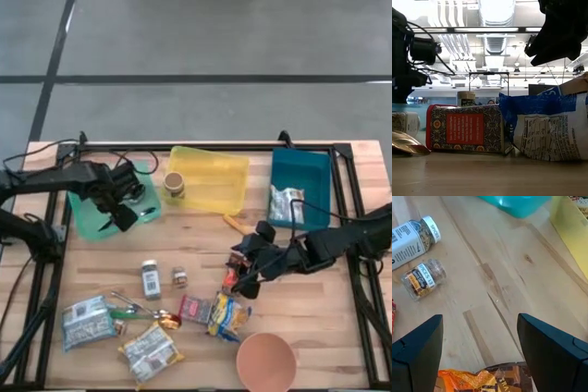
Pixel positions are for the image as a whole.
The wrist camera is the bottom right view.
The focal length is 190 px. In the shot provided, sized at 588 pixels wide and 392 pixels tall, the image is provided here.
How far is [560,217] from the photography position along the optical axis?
1.062ft

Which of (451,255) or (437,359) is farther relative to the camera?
(451,255)

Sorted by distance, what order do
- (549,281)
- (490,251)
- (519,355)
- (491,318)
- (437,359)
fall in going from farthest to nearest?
(490,251)
(549,281)
(491,318)
(519,355)
(437,359)

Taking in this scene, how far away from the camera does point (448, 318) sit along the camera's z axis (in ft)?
0.842

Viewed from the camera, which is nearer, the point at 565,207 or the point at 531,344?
the point at 531,344

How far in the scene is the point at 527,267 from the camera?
30.3cm

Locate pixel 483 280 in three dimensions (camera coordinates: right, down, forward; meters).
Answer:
(-0.010, -0.020, 0.289)

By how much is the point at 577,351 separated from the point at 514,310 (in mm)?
196

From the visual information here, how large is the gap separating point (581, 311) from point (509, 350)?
0.360ft

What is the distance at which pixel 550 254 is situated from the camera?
0.316 metres

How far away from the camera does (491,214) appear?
363 mm

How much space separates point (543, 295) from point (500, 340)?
0.088 metres

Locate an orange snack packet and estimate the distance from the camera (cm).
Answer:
(481, 385), 20.7 cm

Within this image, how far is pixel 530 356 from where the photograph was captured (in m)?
0.103

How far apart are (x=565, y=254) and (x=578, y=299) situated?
0.080 metres

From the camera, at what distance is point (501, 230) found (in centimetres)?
34.2

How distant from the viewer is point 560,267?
0.997ft

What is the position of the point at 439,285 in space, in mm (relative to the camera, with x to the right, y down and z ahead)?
(-75, -12, 282)
